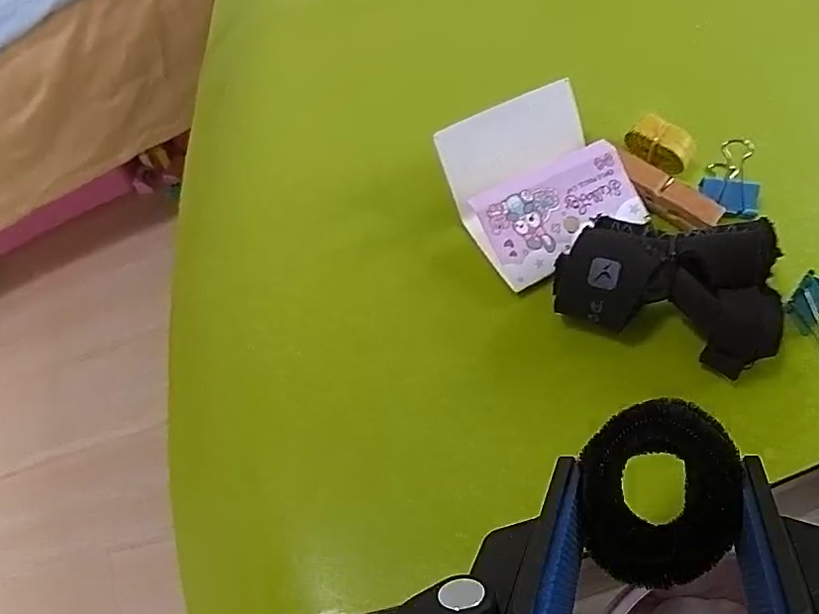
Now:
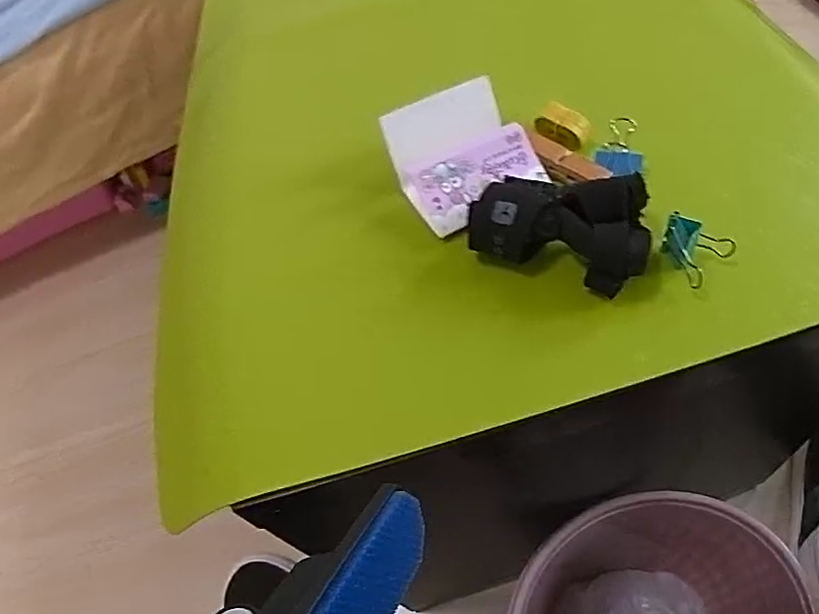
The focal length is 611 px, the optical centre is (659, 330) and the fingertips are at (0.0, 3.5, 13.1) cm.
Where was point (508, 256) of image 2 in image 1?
[605, 323]
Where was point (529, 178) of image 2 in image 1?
[627, 219]
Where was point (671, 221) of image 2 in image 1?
[805, 282]
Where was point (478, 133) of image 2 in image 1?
[559, 154]
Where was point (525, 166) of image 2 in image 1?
[618, 198]
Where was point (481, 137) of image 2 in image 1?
[564, 160]
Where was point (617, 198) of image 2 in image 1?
[748, 259]
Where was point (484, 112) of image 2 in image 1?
[565, 125]
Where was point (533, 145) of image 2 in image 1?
[627, 170]
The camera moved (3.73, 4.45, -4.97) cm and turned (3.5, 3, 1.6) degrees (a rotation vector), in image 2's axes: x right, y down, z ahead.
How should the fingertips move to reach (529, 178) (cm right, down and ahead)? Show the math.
Same point in image 1: (627, 219)
Lens distortion: small
Corrected for the turn = (627, 219) rotated by (-3.5, -3, -1.6) degrees = (593, 258)
Parallax in y = 258 - 178 = 80 px
Pixels from centre = 258 - 330 = -72 px
Depth = (focal length * move down - pixels from centre * move ahead) / parallax = (611 * 4.45 - (-72) * (-4.97)) / 80 = (2718.95 - 357.84) / 80 = 2361.11 / 80 = 29.5 cm
Right of the camera ~ -6.5 cm
Down from the camera ~ -7.6 cm
Offset = (right, down, depth) - fingertips = (-6.5, -7.6, 29.5) - (0.0, 3.5, 13.1) = (-6.5, -11.1, 16.4) cm
Between the fingers? no
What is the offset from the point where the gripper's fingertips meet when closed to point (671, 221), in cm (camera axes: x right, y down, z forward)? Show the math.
Same point in image 1: (805, 282)
Lens distortion: small
Corrected for the turn = (805, 282) rotated by (-3.5, -3, -1.6) degrees = (770, 316)
Parallax in x = 770 - 671 = 99 px
Pixels from centre = 770 - 659 = 111 px
Depth = (focal length * move right - pixels from centre * move ahead) / parallax = (611 * 3.73 - 111 * (-4.97)) / 99 = (2279.03 - (-551.67)) / 99 = 2830.7 / 99 = 28.6 cm
Right of the camera = (x - centre x) * depth / focal length = (671 - 659) * 28.6 / 611 = 0.6 cm
Down from the camera = (y - centre y) * depth / focal length = (221 - 330) * 28.6 / 611 = -5.1 cm
Offset = (right, down, depth) - fingertips = (0.6, -5.1, 28.6) - (0.0, 3.5, 13.1) = (0.6, -8.6, 15.5) cm
Between the fingers? no
